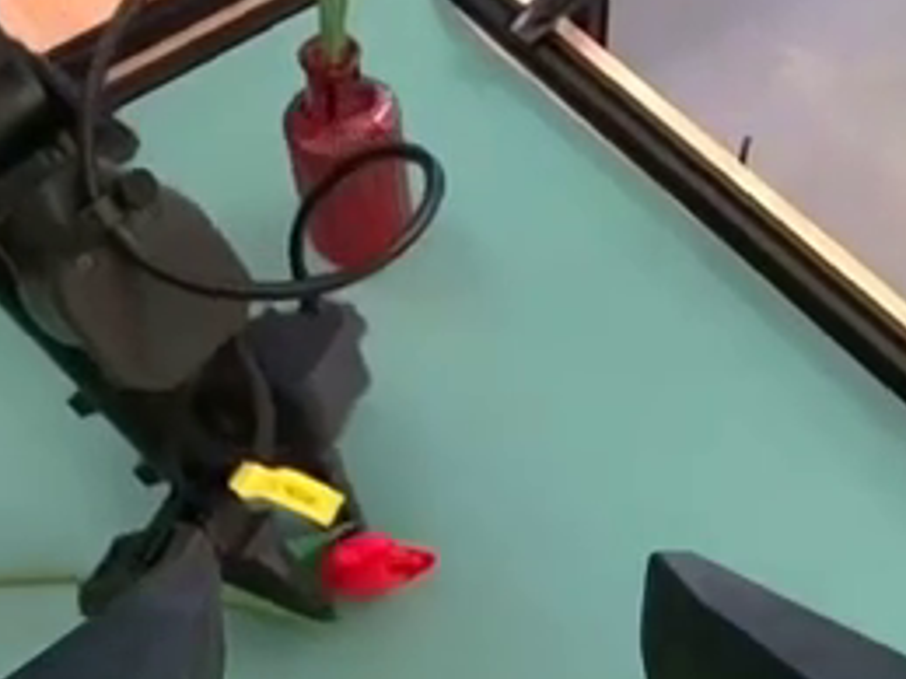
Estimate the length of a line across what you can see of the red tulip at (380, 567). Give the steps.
Real size ≈ 5.0 cm
Edge pixels: (320, 567), (432, 567)
Size in the image = 432 − 320 = 112 px
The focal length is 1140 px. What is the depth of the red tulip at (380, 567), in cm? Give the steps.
Depth = focal length × real size ÷ size in the image = 1140 × 5.0 ÷ 112 = 50.9 cm
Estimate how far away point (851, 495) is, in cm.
52.2
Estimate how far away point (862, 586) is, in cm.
50.0
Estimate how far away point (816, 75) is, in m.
1.836
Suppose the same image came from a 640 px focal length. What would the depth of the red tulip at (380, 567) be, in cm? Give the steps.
Depth = focal length × real size ÷ size in the image = 640 × 5.0 ÷ 112 = 28.6 cm
